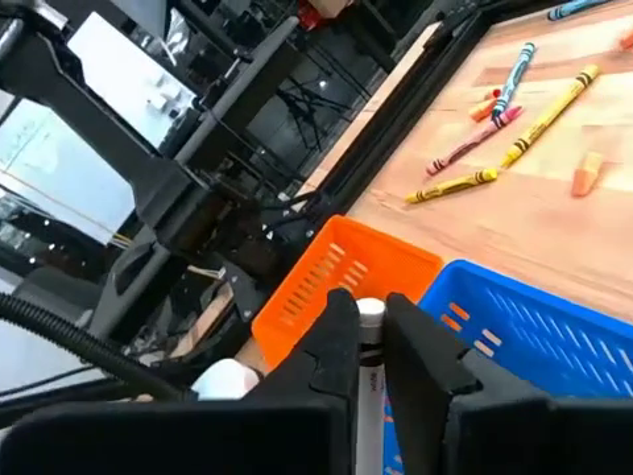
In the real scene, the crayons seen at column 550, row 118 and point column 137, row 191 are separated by 364 millimeters, point to point.
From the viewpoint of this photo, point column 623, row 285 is 194 millimeters away.
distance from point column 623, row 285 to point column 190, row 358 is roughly 403 millimeters
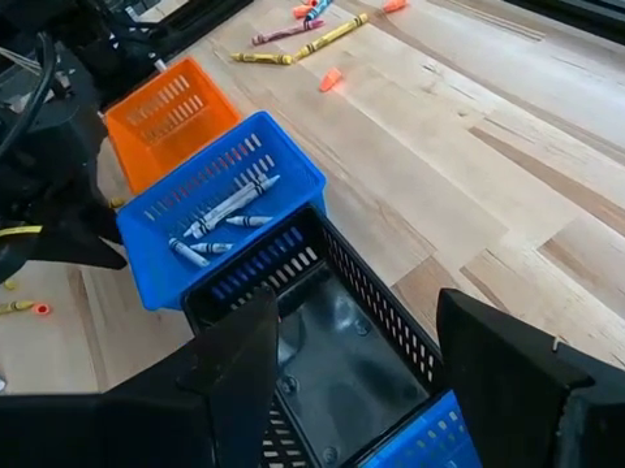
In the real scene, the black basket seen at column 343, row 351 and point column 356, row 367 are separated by 14 millimeters, point to point.
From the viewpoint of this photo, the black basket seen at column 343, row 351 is 285 millimeters away.
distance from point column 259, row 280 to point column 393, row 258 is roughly 101 millimeters
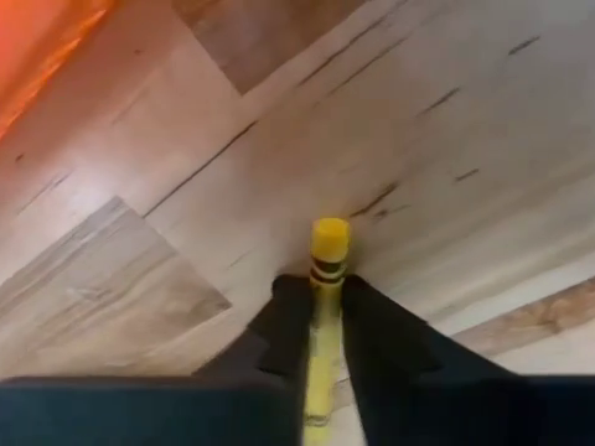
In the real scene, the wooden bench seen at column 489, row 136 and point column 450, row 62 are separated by 15 millimeters, point to point.
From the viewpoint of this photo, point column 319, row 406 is 118 millimeters away.
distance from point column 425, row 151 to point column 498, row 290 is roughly 40 millimeters
